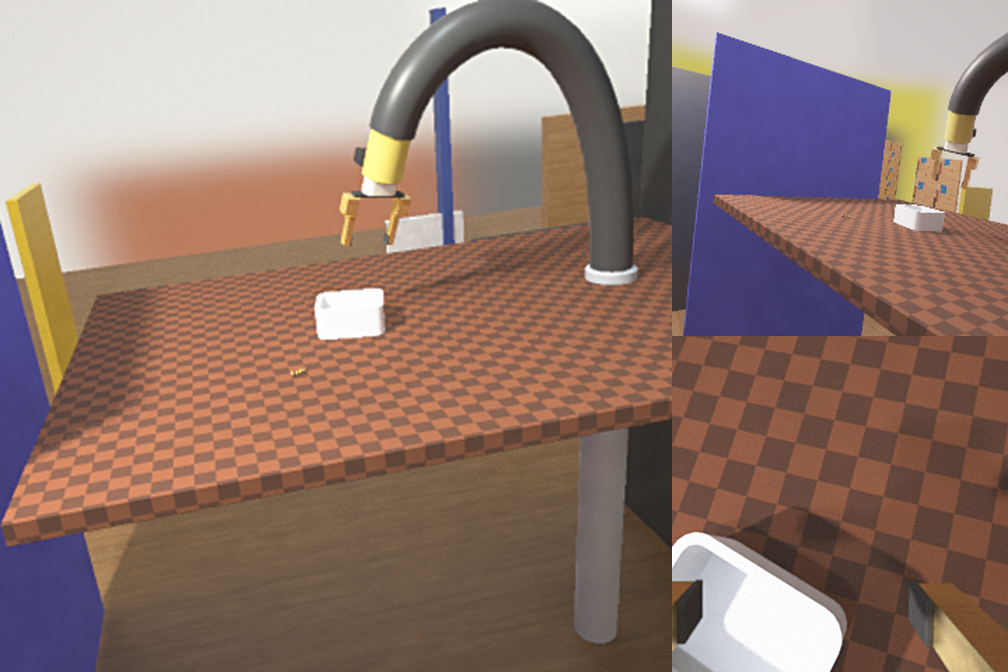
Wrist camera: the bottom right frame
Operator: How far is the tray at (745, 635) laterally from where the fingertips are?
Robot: 4.1 cm left
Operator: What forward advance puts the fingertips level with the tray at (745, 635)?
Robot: 11.5 cm
